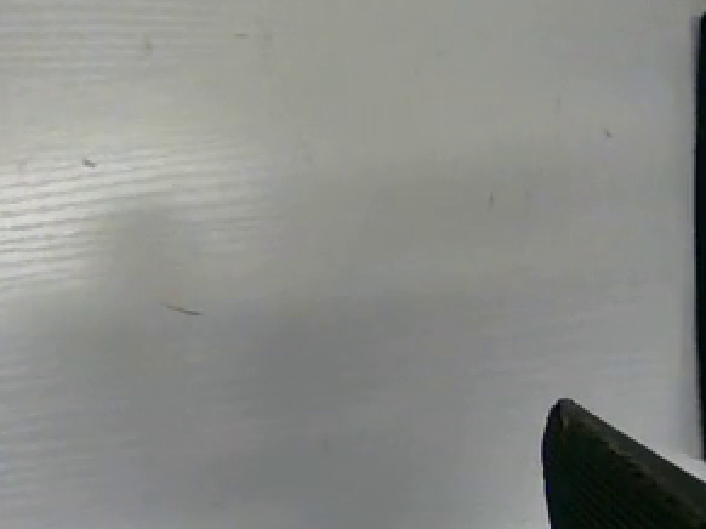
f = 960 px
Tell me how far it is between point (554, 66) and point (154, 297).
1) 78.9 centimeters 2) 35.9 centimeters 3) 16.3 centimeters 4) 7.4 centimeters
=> 3
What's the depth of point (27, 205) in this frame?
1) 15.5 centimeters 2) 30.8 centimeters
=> 2
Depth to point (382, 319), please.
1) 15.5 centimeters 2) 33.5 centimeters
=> 2
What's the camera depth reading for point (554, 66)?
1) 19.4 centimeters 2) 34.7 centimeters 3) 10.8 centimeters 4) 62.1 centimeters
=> 2
